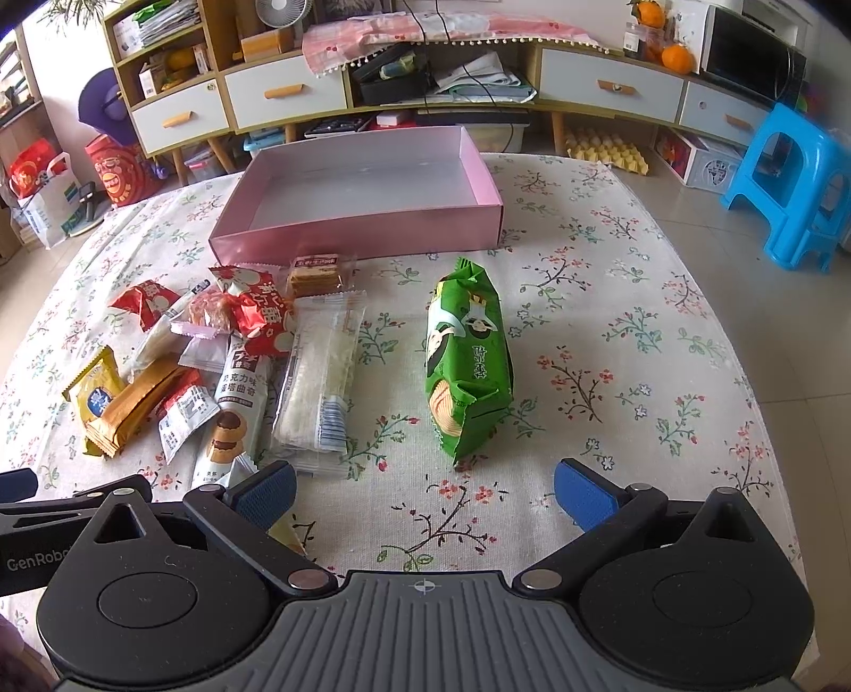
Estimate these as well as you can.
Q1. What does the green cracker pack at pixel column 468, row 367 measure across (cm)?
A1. That'd be about 4.6 centimeters.

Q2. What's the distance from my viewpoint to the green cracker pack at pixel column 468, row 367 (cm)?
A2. 20.1 centimeters from the camera.

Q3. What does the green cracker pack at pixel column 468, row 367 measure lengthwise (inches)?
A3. Around 4.7 inches long.

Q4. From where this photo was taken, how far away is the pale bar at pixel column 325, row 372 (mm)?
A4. 237 millimeters, roughly.

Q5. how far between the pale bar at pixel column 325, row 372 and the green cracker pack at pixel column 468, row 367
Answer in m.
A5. Somewhere around 0.091 meters.

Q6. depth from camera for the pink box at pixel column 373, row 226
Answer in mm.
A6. Around 302 millimeters.

